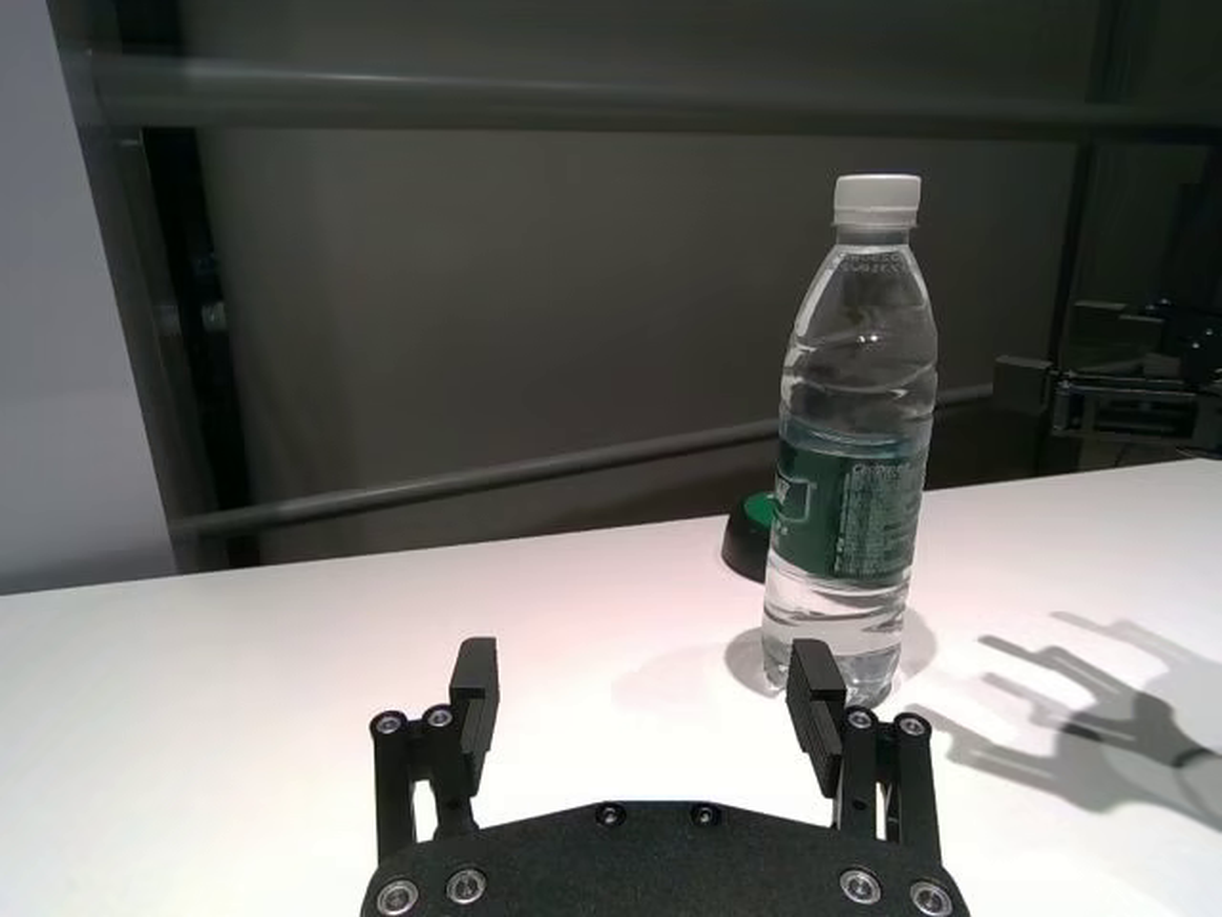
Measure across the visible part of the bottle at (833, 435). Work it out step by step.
True size ~ 5.6 cm
Edges: (779, 431), (928, 443)
Size in pixels = sqrt((928 - 779)**2 + (443 - 431)**2) = 149 px
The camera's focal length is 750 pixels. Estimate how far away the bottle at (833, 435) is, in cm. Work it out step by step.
Distance = focal length * true size / size in pixels = 750 * 5.6 / 149 = 28.2 cm
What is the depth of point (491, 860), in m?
0.099
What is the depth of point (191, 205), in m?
0.732
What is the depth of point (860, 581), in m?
0.294
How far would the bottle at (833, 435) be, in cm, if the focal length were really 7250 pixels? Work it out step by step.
Distance = focal length * true size / size in pixels = 7250 * 5.6 / 149 = 272.5 cm
